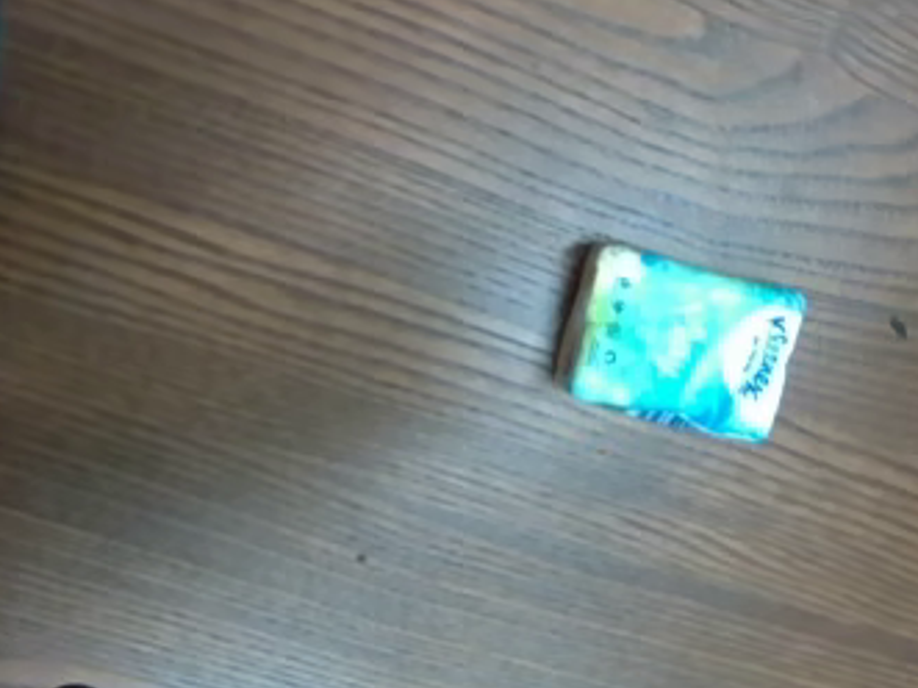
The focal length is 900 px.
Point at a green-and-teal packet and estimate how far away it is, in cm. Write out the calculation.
Position in the image: (678, 334)
Edges: (571, 316), (783, 371)
Apparent size = sqrt((783 - 571)^2 + (371 - 316)^2) = 219 px
True size ≈ 7.5 cm
Distance from the camera = focal length * true size / apparent size = 900 * 7.5 / 219 = 30.8 cm
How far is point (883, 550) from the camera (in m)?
0.36
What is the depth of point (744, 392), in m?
0.31
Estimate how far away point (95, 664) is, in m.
0.31
